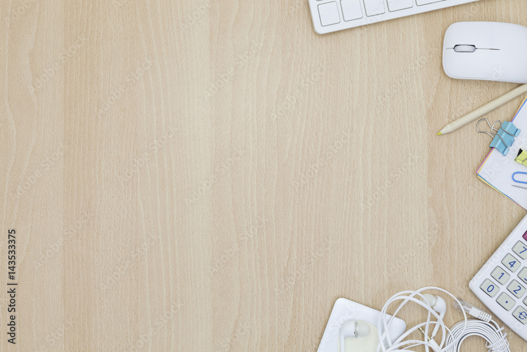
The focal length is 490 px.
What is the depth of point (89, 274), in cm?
44.0
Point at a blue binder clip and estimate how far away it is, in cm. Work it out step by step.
Position in the image: (500, 134)
Opposite edges: (477, 122), (514, 142)
Span in the image = √((514 − 477)² + (142 − 122)²) = 42 px
Actual span ≈ 3.6 cm
Distance = focal length × actual span ÷ span in the image = 490 × 3.6 ÷ 42 = 42.0 cm
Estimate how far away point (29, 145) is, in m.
0.441
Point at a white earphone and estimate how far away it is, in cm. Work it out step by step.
Position in the image: (436, 308)
Opposite edges: (432, 295), (437, 334)
Span in the image = √((437 − 432)² + (334 − 295)²) = 39 px
Actual span ≈ 3.3 cm
Distance = focal length × actual span ÷ span in the image = 490 × 3.3 ÷ 39 = 41.5 cm
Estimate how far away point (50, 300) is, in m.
0.440
